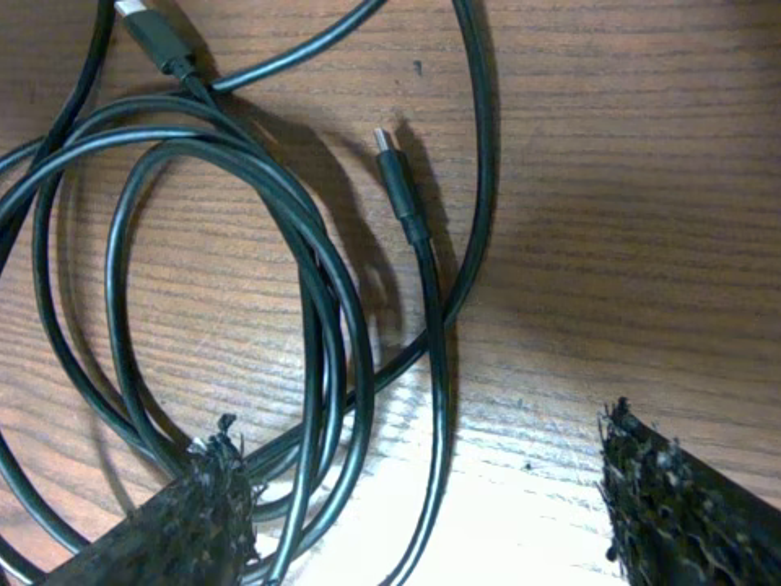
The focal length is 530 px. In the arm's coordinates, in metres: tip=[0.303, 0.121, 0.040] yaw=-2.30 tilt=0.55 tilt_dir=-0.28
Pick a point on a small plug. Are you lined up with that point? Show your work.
Small plug: pixel (392, 165)
Going straight down, the gripper lands at: (454, 432)
Error right in the image: about -0.015 m
Error up in the image: about 0.071 m
Image right, in the arm's axes = (cos(yaw), sin(yaw)) = (cos(-2.30), sin(-2.30)) = (-0.666, -0.746)
Image up, in the arm's axes = (-sin(yaw), cos(yaw)) = (0.746, -0.666)
Move = error right * image right + error up * image up = -0.015 * (-0.666, -0.746) + 0.071 * (0.746, -0.666) = (0.063, -0.036) m
New position = tip + move = (0.303, 0.121) + (0.063, -0.036) = (0.366, 0.085) m
Distance to move = sqrt(0.063^2 + (-0.036)^2) = 0.073 m
Lined up (within 0.02 m)? 0.073 >= 0.02, so no
